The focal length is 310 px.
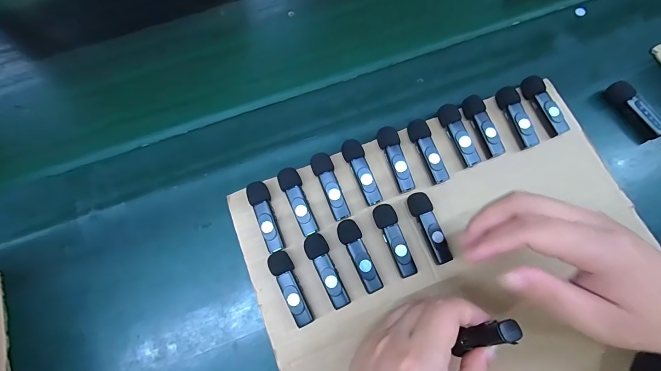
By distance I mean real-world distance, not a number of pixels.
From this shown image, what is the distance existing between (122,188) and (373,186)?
0.782 feet

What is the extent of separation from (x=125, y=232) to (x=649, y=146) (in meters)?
0.515

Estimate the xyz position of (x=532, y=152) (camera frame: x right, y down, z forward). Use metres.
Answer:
(0.196, -0.032, 0.305)

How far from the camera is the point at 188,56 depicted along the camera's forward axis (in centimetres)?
40.0

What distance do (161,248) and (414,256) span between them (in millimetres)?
228

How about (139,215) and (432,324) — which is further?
(139,215)

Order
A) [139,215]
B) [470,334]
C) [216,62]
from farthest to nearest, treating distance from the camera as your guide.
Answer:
[216,62], [139,215], [470,334]

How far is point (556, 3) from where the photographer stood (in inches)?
14.63

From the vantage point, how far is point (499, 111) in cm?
31.6

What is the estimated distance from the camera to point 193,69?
1.276 ft

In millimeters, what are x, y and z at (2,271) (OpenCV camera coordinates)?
(-281, 74, 269)

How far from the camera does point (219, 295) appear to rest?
0.273 meters

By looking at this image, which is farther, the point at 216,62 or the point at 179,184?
the point at 216,62

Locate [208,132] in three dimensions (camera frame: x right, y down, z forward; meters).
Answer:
(-0.126, -0.055, 0.325)

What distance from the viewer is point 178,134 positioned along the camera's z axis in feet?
1.072

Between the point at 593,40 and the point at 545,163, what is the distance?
6.58 inches

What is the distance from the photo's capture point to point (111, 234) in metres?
0.285

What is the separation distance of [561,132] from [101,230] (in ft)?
1.444

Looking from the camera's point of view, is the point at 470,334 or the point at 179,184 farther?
the point at 179,184

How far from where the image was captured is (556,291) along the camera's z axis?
177 mm

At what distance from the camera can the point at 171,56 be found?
0.401 m

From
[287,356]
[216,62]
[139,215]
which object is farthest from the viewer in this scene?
[216,62]

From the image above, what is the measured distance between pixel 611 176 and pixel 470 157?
0.137 metres
